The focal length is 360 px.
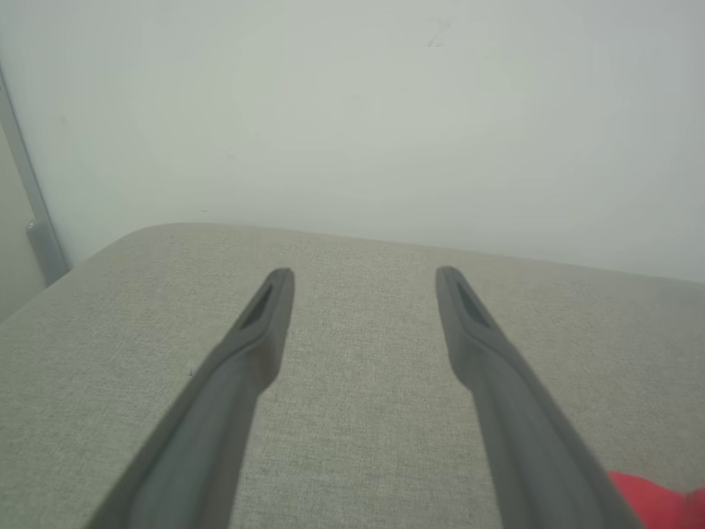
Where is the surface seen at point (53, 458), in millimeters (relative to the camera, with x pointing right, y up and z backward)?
(-187, -121, -232)

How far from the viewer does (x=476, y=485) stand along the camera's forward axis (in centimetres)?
22.6

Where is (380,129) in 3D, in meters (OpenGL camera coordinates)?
(0.045, 0.223, -0.586)

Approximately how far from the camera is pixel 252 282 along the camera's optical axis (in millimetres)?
392

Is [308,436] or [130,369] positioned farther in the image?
[130,369]

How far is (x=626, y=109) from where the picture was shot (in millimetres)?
512

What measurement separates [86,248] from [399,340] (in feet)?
2.594

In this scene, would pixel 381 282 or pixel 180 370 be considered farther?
pixel 381 282

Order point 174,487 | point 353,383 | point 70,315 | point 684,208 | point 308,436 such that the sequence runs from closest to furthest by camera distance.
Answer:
point 174,487 → point 308,436 → point 353,383 → point 70,315 → point 684,208

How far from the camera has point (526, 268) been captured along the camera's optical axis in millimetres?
459

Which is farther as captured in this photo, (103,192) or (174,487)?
(103,192)

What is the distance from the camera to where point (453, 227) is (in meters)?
0.656

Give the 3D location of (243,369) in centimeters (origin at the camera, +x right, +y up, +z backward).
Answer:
(-2.2, -2.1, -7.4)

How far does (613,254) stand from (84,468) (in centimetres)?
78.6

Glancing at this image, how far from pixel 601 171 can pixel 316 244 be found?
48.9cm

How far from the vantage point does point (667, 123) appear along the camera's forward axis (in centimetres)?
51.2

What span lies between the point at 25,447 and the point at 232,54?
0.553m

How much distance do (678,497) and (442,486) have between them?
0.159 metres

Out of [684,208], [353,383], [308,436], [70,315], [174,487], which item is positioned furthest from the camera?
[684,208]

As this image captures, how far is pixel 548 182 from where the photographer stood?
1.927 feet

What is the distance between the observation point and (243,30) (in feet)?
1.780

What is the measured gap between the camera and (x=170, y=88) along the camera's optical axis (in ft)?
1.988

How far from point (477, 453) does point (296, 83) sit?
0.558 meters
